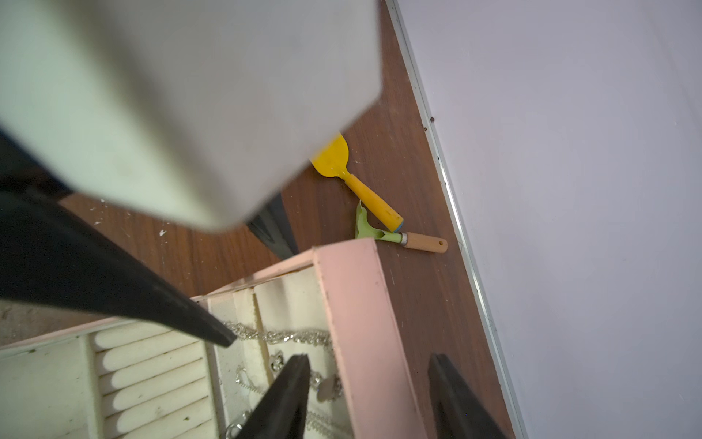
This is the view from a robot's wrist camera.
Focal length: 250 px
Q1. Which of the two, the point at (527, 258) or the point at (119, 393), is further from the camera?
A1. the point at (527, 258)

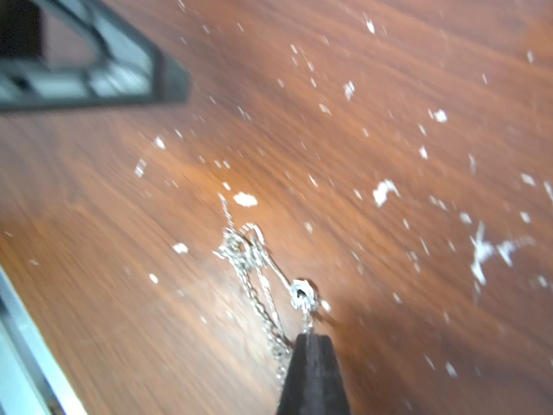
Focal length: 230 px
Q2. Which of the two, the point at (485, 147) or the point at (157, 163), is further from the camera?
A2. the point at (157, 163)

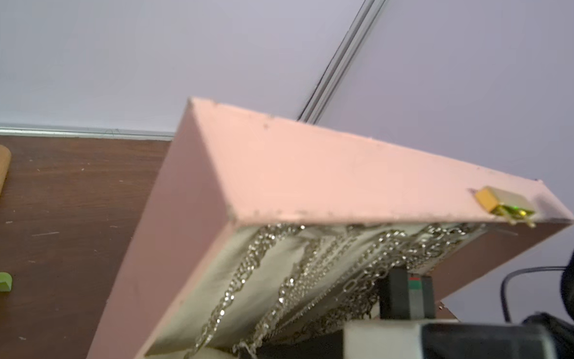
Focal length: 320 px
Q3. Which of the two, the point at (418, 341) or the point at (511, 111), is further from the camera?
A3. the point at (511, 111)

